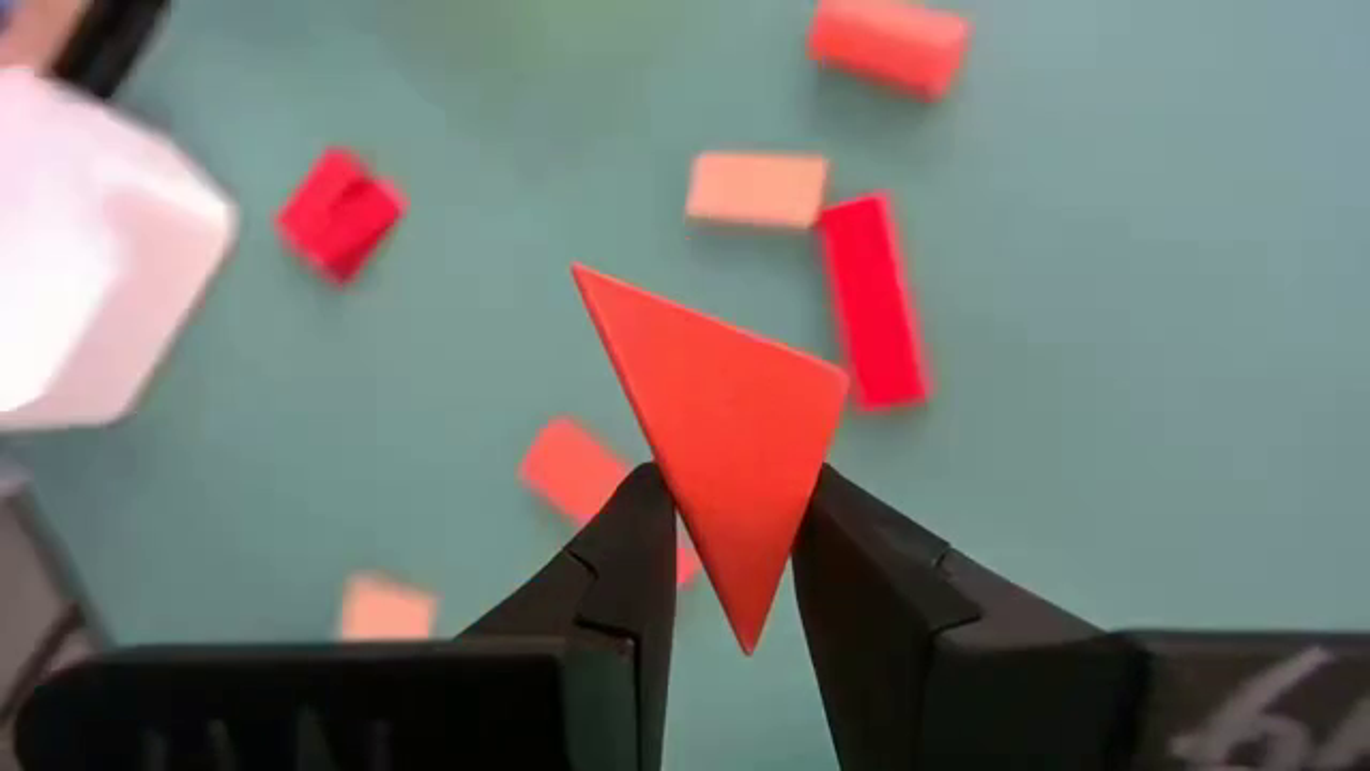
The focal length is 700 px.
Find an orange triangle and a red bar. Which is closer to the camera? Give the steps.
Orange triangle: pixel (735, 397), depth ≈ 9.8 cm
Red bar: pixel (878, 320), depth ≈ 29.4 cm
Compare the depths: 9.8 < 29.4
Closer: orange triangle
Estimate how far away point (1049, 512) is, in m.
0.279
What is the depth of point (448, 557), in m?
0.375
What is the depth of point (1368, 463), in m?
0.246
